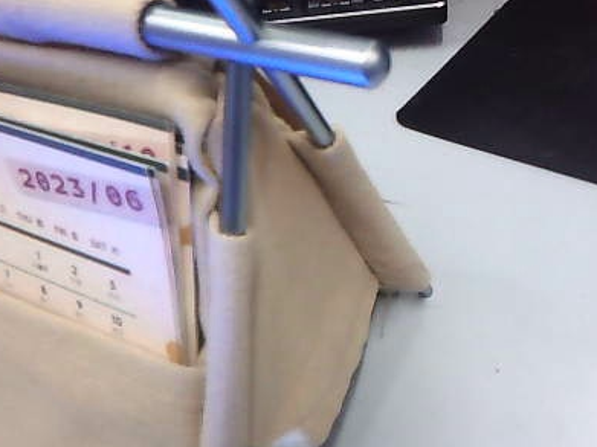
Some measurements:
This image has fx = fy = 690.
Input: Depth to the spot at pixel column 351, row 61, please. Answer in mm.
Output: Around 109 mm.
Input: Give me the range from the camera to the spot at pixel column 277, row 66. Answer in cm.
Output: Around 11.7 cm.
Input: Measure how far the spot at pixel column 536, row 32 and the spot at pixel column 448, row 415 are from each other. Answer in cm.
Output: Around 23.3 cm.
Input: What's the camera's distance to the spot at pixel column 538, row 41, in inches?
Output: Around 14.1 in.
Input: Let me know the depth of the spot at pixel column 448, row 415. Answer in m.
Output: Around 0.219 m.
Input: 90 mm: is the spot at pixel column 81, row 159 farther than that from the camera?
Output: Yep.
